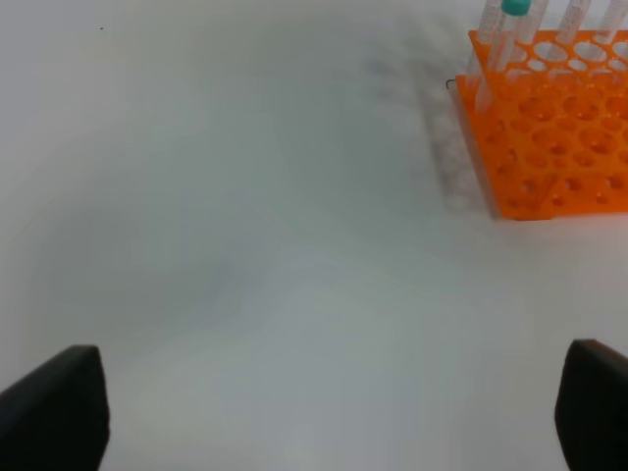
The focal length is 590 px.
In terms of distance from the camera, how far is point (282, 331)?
0.401 meters

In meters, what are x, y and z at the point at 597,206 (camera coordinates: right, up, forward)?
(0.220, 0.025, 0.478)

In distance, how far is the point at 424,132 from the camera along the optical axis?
53.1 centimetres

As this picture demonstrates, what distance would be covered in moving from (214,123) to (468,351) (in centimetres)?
28.6

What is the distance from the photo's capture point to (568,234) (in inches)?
18.55

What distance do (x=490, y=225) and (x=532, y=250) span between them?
3.7cm

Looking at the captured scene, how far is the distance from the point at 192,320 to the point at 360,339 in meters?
0.114

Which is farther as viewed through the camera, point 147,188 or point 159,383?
point 147,188

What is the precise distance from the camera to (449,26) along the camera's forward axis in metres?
0.632

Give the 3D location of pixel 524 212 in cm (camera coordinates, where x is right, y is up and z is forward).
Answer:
(16.0, 2.0, 47.1)

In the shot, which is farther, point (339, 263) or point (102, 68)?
point (102, 68)

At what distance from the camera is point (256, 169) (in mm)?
490

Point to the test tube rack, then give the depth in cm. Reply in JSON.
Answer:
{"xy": [549, 127], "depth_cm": 46.5}

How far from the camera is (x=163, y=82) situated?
21.48 inches

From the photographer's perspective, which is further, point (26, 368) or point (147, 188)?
point (147, 188)

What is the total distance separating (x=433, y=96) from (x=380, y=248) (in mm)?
190

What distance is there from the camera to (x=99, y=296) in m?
0.407

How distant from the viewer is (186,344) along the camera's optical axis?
390 millimetres
